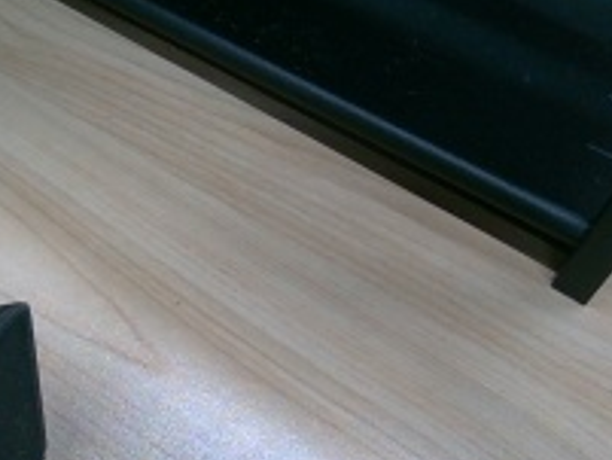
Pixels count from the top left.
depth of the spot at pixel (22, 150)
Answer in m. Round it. 0.18 m
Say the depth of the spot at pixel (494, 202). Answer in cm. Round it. 20 cm
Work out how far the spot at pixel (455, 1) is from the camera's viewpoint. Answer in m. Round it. 0.29 m
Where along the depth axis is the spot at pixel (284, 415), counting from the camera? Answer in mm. 140 mm
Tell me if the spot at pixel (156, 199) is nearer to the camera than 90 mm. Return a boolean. false
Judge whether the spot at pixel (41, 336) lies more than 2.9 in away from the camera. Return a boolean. true
